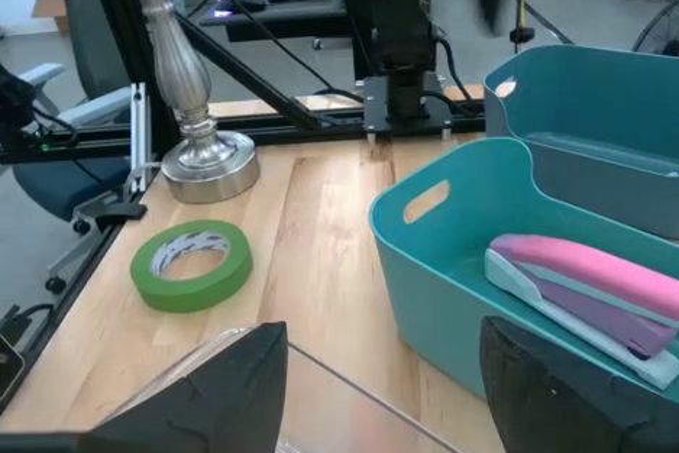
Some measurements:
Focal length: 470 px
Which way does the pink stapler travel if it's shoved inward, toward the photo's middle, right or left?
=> left
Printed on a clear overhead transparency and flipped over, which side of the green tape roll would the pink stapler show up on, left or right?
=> left
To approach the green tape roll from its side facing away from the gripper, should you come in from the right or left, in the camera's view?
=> left
